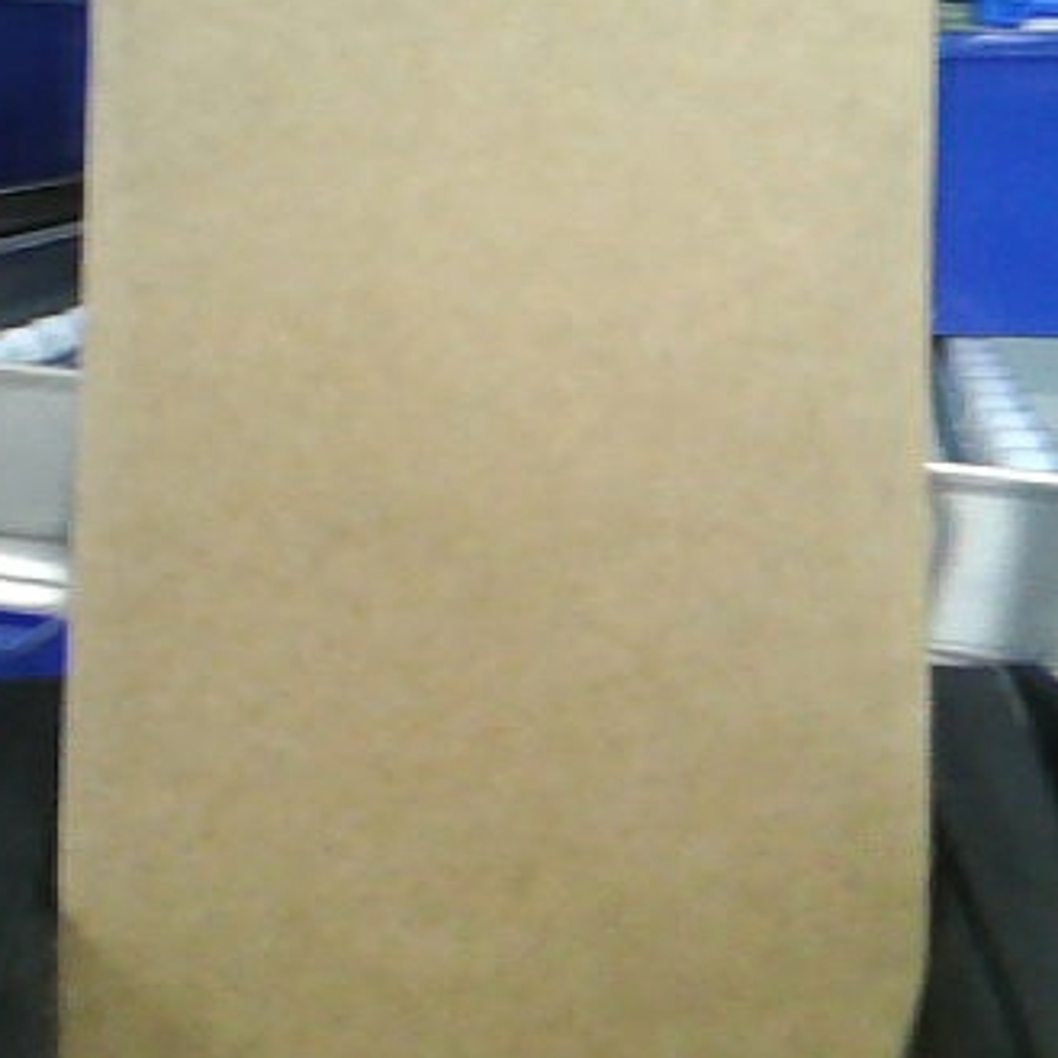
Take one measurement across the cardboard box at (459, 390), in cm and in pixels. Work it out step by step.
Physical size ≈ 4.6 cm
Endpoints: (83, 383), (926, 400)
Size in the image = √((926 − 83)² + (400 − 383)²) = 843 px
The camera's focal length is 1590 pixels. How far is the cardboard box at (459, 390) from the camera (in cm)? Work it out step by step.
Distance from the camera = focal length × physical size / size in the image = 1590 × 4.6 / 843 = 8.7 cm
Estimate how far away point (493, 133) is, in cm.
8.6
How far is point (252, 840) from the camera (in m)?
0.088
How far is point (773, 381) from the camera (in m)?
0.086
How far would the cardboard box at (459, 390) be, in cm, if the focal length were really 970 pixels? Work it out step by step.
Distance from the camera = focal length × physical size / size in the image = 970 × 4.6 / 843 = 5.3 cm
